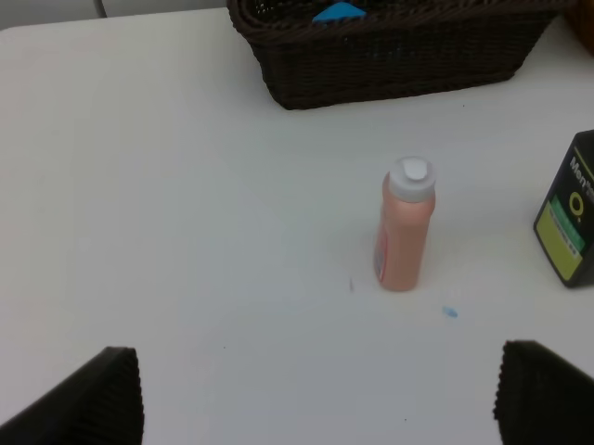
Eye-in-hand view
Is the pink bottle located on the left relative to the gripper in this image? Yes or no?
No.
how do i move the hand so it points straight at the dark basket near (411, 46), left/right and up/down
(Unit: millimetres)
right: 98, up: 24
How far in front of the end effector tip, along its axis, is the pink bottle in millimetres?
221
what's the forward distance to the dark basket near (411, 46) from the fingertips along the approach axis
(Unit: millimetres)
432
